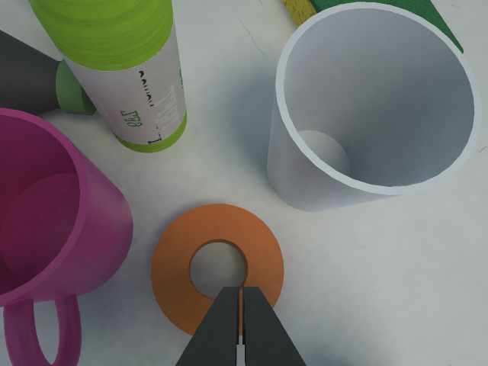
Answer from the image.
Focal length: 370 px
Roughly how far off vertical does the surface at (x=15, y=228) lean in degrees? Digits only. 90
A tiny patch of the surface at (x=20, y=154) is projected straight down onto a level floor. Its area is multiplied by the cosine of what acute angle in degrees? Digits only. 90
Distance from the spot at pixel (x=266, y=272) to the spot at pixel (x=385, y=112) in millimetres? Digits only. 106
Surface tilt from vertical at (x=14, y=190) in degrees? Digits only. 0
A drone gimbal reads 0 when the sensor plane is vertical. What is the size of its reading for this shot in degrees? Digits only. 74
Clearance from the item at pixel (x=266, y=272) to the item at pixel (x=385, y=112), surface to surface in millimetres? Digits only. 20
